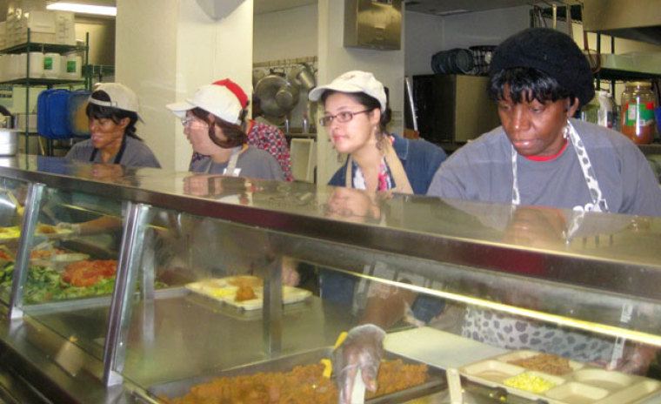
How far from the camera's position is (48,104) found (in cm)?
684

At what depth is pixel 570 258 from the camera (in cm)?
82

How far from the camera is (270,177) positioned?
11.4ft

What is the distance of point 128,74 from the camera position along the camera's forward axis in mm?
6180

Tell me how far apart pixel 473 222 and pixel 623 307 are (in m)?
0.28

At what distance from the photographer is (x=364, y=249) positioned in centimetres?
121

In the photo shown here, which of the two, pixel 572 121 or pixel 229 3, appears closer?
pixel 572 121

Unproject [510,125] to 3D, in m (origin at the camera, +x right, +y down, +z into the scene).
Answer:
(0.46, -0.20, 1.93)

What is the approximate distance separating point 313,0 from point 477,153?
7.73m

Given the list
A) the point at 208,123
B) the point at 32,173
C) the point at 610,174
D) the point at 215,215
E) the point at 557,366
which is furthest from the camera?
the point at 208,123

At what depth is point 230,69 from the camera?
6.04 m

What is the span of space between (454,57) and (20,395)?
8.15 m

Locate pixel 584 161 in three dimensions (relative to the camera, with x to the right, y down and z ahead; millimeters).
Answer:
(666, -106, 1957)

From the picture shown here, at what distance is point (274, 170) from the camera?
3508 mm

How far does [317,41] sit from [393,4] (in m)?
2.02

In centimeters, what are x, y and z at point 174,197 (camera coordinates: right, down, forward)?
(-35, -1, 168)

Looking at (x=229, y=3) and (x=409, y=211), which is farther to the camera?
(x=229, y=3)

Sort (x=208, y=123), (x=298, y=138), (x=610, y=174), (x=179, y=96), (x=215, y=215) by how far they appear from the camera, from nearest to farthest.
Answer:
(x=215, y=215) < (x=610, y=174) < (x=208, y=123) < (x=179, y=96) < (x=298, y=138)

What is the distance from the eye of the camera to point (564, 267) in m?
0.83

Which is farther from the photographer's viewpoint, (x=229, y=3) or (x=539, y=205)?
(x=229, y=3)

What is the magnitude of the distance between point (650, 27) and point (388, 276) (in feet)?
12.4

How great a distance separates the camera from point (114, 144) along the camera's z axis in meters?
4.25

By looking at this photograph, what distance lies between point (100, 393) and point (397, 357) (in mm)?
800
